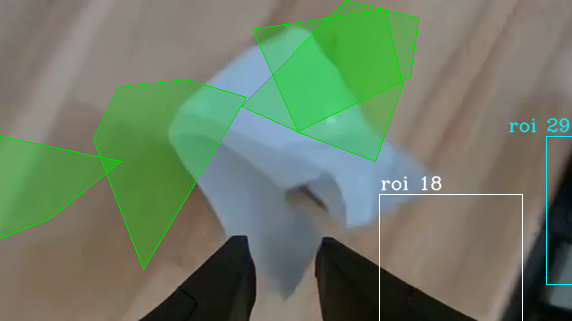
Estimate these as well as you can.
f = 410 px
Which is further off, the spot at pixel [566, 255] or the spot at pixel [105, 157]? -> the spot at pixel [566, 255]
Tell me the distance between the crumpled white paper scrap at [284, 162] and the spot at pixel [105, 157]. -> 2.2 inches
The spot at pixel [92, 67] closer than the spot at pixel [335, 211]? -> yes
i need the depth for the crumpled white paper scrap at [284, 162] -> 5.3 inches
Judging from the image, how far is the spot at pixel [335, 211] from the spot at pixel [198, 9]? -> 3.2 inches
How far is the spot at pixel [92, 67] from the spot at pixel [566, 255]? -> 7.7 inches
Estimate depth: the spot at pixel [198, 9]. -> 5.2 inches
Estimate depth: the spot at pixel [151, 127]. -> 5.0 inches
